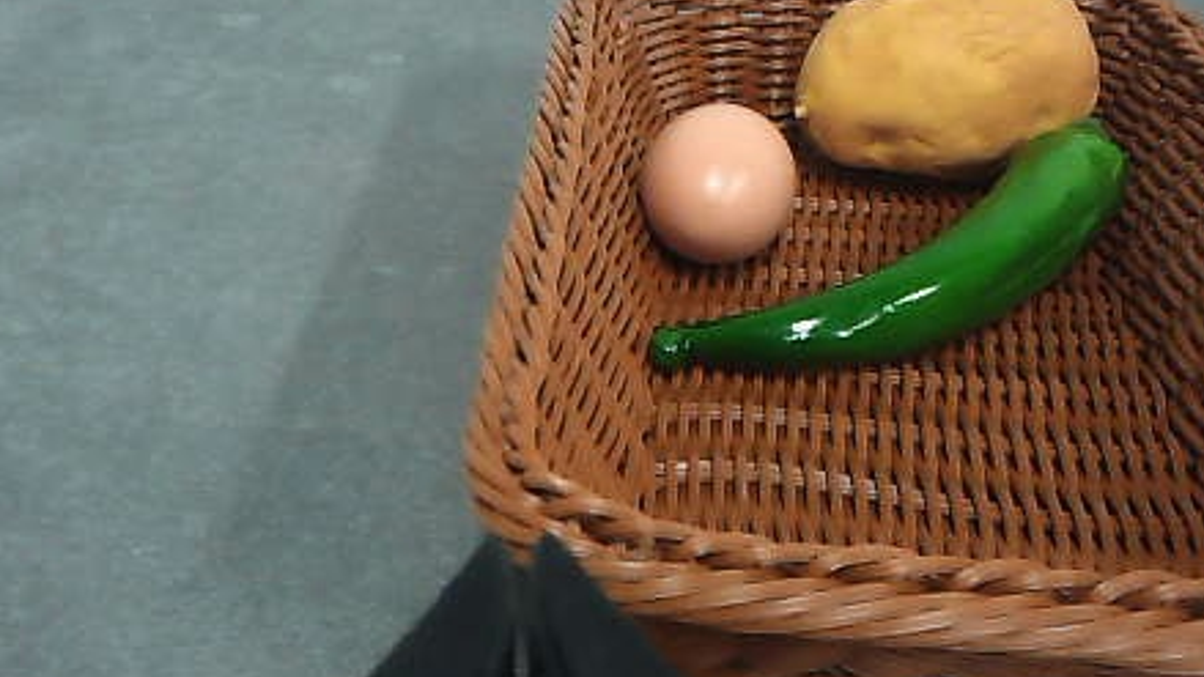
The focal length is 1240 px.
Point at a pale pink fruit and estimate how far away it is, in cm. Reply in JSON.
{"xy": [719, 182], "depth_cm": 33.6}
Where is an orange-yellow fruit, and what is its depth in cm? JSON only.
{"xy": [947, 72], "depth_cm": 36.4}
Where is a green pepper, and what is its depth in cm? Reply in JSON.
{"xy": [917, 280], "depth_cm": 31.2}
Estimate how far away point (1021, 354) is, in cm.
33.2
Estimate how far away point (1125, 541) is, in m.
0.28
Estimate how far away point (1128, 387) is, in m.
0.32
